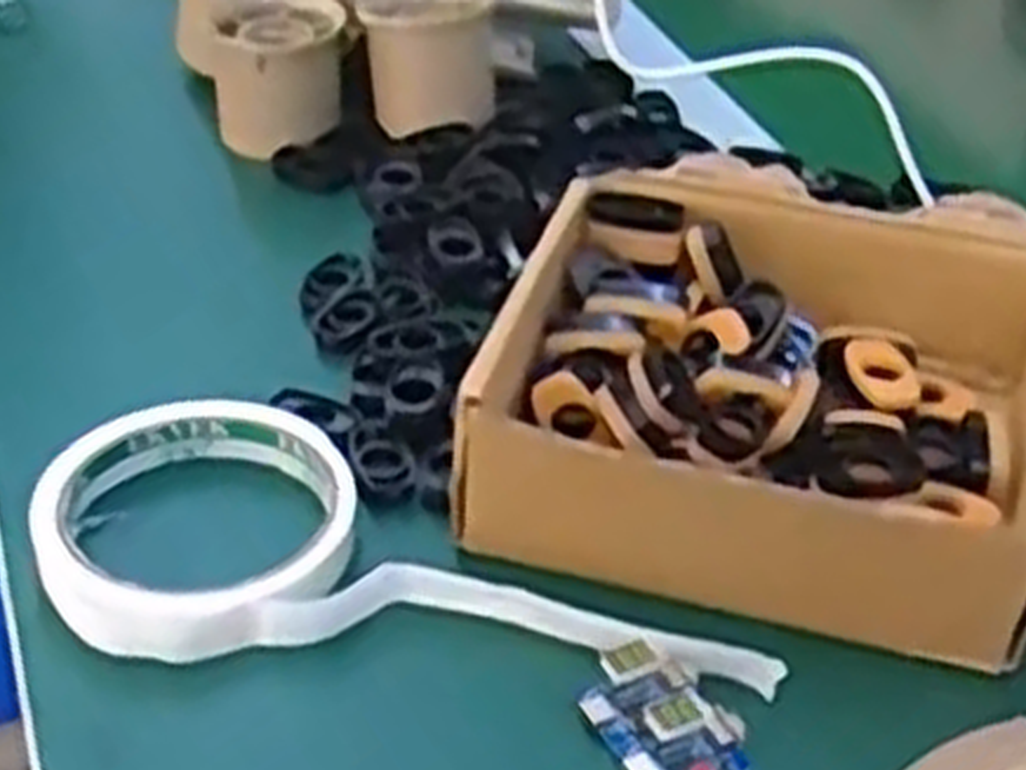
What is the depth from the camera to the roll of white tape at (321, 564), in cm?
47.3
